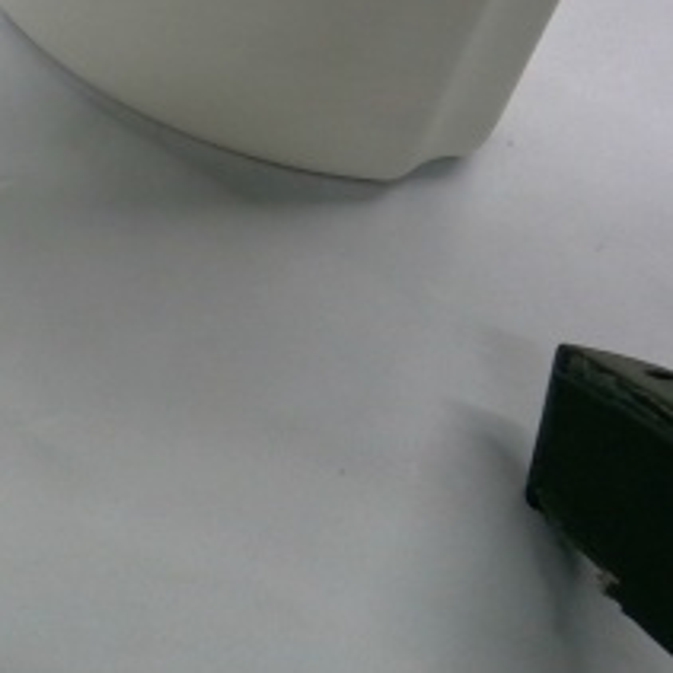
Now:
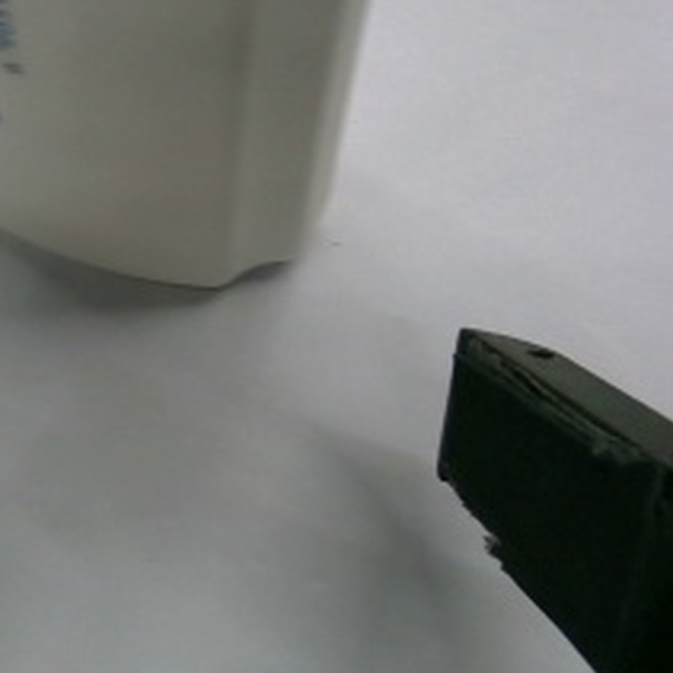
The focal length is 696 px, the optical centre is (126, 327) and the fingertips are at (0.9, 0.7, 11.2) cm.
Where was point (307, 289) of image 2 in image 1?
[484, 190]
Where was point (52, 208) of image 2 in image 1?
[215, 83]
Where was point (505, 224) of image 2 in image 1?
out of view
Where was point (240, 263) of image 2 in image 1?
[423, 155]
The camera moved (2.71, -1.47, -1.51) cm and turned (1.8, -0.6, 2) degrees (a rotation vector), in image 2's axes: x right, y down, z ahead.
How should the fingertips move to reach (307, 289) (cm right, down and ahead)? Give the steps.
Same point in image 1: (484, 190)
Lens distortion: small
With the camera's turn undone = (484, 190) rotated by (-1.8, 0.6, -2) degrees = (486, 199)
Shift in x = 486 − 307 = 179 px
Pixels from centre = 486 − 126 = 360 px
Depth = (focal length × move right − pixels from centre × move ahead) ÷ shift = (696 × 2.71 − 360 × (-1.51)) ÷ 179 = (1886.16 − (-543.6)) ÷ 179 = 2429.76 ÷ 179 = 13.6 cm
Right of the camera = (x − centre x) × depth ÷ focal length = (307 − 126) × 13.6 ÷ 696 = 3.5 cm
Down from the camera = (y − centre y) × depth ÷ focal length = (289 − 327) × 13.6 ÷ 696 = -0.7 cm
Offset = (right, down, depth) − fingertips = (3.5, -0.7, 13.6) − (0.9, 0.7, 11.2) = (2.6, -1.4, 2.4) cm
Would the fingertips close on that exact spot? no
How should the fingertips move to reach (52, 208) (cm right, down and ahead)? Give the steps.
Same point in image 1: (215, 83)
Lens distortion: small
With the camera's turn undone = (215, 83) rotated by (-1.8, 0.6, -2) degrees = (213, 104)
Shift in x = 213 − 52 = 161 px
Pixels from centre = 213 − 126 = 87 px
Depth = (focal length × move right − pixels from centre × move ahead) ÷ shift = (696 × 2.71 − 87 × (-1.51)) ÷ 161 = (1886.16 − (-131.37)) ÷ 161 = 2017.53 ÷ 161 = 12.5 cm
Right of the camera = (x − centre x) × depth ÷ focal length = (52 − 126) × 12.5 ÷ 696 = -1.3 cm
Down from the camera = (y − centre y) × depth ÷ focal length = (208 − 327) × 12.5 ÷ 696 = -2.1 cm
Offset = (right, down, depth) − fingertips = (-1.3, -2.1, 12.5) − (0.9, 0.7, 11.2) = (-2.2, -2.8, 1.3) cm
Would the fingertips close on that exact spot? no
